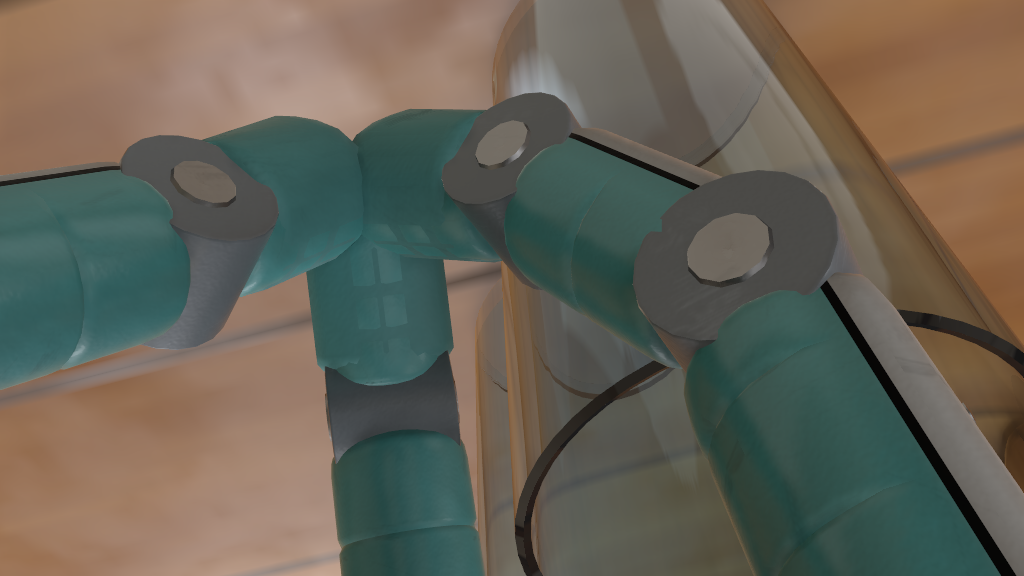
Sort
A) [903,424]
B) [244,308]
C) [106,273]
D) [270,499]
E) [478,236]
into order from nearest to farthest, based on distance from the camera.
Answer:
[903,424] → [106,273] → [478,236] → [244,308] → [270,499]

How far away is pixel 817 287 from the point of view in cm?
7.4

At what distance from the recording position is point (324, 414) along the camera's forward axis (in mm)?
281

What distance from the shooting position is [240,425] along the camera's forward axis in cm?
28.1

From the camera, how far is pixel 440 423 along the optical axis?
4.89 inches

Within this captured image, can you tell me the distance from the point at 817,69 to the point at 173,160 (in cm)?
16.4

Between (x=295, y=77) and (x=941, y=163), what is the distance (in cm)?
15.6

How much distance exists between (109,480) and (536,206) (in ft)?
0.786

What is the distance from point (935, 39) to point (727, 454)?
179 mm

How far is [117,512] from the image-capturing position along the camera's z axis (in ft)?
0.990

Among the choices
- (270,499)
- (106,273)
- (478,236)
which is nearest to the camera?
(106,273)

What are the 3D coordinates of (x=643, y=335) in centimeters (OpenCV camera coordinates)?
(1.2, 0.4, 8.8)

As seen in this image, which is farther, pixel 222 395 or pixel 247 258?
pixel 222 395

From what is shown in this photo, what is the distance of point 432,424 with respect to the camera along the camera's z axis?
0.124 m

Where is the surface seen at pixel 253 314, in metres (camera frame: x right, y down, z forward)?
(-0.067, 0.007, 0.255)

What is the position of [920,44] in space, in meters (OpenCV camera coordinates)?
(0.091, -0.054, 0.218)

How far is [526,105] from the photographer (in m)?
0.108

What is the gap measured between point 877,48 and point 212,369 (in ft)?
0.611

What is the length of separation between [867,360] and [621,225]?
0.027 meters

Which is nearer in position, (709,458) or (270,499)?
(709,458)

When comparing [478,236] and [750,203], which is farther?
[478,236]

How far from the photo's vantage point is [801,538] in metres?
0.064

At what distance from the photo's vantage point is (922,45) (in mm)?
219
